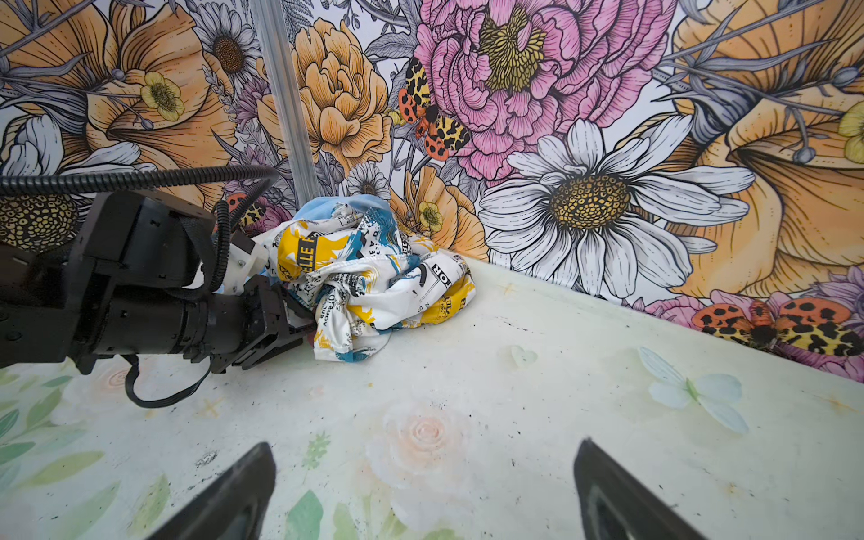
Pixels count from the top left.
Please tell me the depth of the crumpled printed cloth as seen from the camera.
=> 35.5 cm
